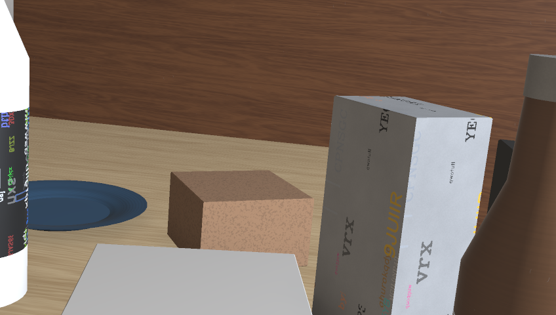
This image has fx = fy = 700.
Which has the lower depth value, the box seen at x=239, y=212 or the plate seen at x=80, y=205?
The box.
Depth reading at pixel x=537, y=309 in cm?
27.7 centimeters.
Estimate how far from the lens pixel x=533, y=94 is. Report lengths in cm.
28.3 centimeters.
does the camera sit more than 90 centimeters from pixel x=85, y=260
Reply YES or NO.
NO.
